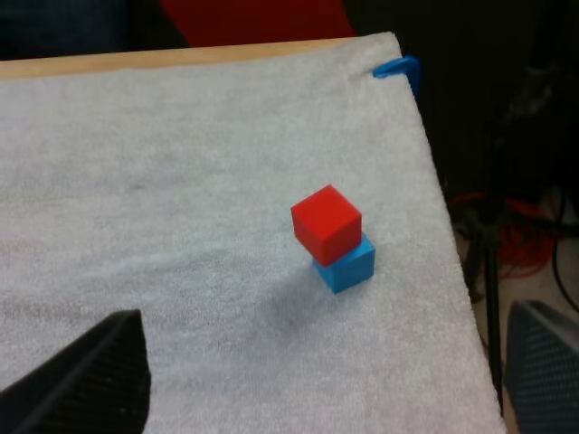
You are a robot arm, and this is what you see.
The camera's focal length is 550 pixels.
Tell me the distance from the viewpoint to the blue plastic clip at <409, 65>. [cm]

60.3 cm.

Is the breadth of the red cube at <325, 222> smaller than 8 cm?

Yep.

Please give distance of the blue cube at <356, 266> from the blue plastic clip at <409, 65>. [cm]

28.5 cm.

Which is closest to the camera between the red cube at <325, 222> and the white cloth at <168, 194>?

The red cube.

